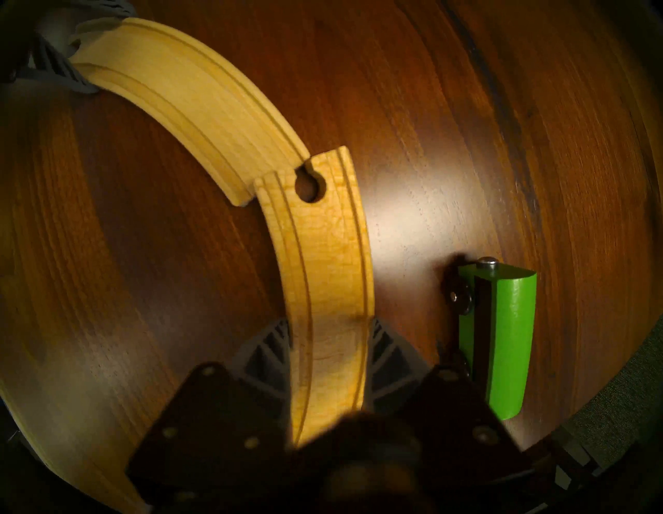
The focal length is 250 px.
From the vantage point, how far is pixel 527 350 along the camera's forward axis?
9.9 centimetres

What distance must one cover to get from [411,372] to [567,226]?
14.4 centimetres

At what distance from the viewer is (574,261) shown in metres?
0.14

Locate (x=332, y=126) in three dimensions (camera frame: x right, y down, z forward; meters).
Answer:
(0.003, -0.061, 0.116)

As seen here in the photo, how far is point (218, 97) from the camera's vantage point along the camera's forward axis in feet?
0.33

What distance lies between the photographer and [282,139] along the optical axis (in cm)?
10.6

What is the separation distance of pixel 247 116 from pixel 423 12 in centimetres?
11.2

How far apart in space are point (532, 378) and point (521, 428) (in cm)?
4.6

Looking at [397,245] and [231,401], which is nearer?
[231,401]

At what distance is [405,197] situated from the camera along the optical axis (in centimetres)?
12.3

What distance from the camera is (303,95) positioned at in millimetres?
113

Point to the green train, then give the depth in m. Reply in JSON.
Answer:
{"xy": [502, 341], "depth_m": 0.098}

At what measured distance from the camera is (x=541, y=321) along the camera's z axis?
5.46 inches

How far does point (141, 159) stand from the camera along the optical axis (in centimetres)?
11.1

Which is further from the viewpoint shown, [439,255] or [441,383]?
[439,255]

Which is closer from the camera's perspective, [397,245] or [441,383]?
[441,383]

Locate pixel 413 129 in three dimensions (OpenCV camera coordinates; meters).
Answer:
(0.043, -0.062, 0.118)

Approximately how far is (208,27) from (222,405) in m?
0.16
